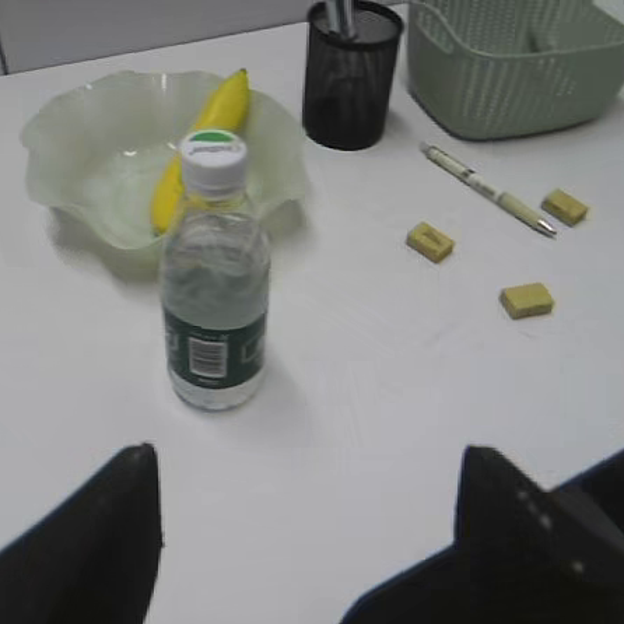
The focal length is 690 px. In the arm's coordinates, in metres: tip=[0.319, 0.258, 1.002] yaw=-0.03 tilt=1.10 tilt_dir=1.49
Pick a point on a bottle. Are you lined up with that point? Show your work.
Bottle: pixel (211, 293)
Where the gripper would land if lowered vertically: below the image
Gap right in the image ≈ -0.030 m
Gap up in the image ≈ 0.182 m
Image right, in the arm's axes = (cos(yaw), sin(yaw)) = (cos(-0.03), sin(-0.03)) = (1.000, -0.030)
Image up, in the arm's axes = (-sin(yaw), cos(yaw)) = (0.030, 1.000)
Move = gap right · image right + gap up · image up = -0.030 · (1.000, -0.030) + 0.182 · (0.030, 1.000) = (-0.025, 0.183) m
Target = tip + move = (0.319, 0.258) + (-0.025, 0.183) = (0.294, 0.441) m
Distance to move = √((-0.025)² + 0.183²) = 0.185 m
Lined up (within 0.02 m)? 0.185 ≥ 0.02, so no
